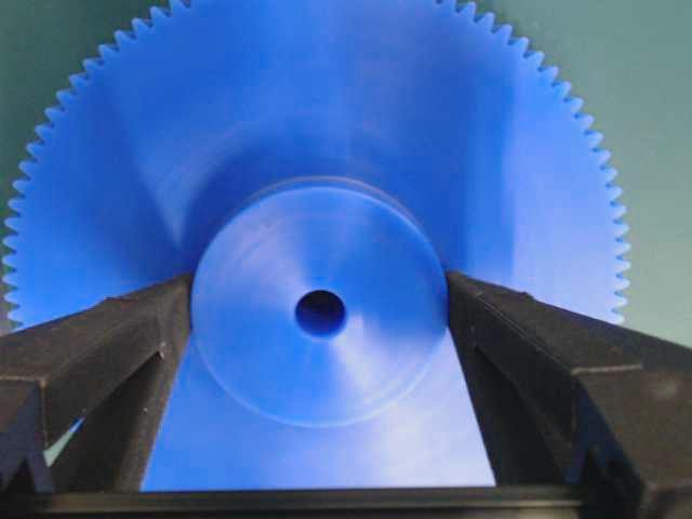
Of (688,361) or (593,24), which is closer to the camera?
(688,361)

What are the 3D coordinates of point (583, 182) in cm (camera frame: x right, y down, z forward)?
(6.2, -1.8, 17.1)

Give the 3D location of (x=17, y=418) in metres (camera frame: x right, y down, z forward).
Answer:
(-0.041, 0.021, 0.089)

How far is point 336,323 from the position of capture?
17.0cm

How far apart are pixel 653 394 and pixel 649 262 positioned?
0.371 ft

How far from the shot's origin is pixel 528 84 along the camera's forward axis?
0.163 metres

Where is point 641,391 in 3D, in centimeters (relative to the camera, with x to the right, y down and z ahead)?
(4.1, 1.8, 9.2)

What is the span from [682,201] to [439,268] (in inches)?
3.03

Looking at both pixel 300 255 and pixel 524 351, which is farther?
pixel 300 255

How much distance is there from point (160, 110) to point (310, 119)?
35mm

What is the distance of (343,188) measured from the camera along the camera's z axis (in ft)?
0.516

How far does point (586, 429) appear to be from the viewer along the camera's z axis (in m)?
0.092

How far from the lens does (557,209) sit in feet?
0.566

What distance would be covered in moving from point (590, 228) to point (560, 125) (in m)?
0.028

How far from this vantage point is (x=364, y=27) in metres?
0.158

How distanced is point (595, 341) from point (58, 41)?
0.140 meters

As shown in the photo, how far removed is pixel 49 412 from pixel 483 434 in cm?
8.2

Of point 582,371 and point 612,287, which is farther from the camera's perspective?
point 612,287

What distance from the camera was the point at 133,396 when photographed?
13.7 centimetres

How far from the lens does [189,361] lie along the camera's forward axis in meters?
0.179

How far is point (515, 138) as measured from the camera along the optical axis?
6.57 inches
